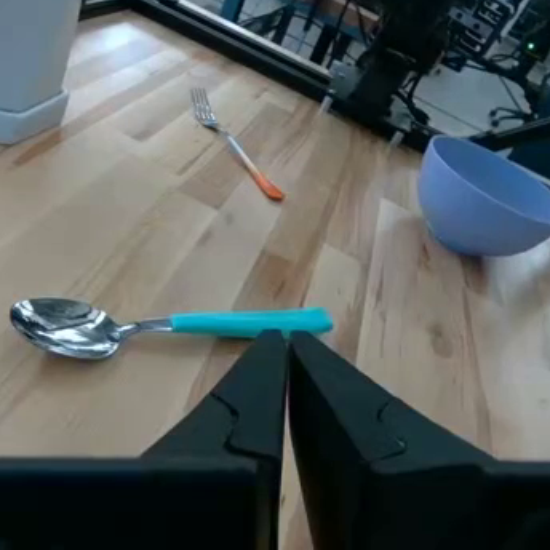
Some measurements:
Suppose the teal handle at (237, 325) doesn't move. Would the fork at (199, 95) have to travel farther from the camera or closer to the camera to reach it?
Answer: Closer
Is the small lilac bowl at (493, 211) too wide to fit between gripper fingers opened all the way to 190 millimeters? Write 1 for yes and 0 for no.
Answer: 0
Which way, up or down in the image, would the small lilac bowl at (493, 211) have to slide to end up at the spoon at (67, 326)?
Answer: Down
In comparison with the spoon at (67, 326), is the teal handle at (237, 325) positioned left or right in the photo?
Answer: Right
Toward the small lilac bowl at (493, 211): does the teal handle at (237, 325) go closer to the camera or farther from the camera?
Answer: Farther
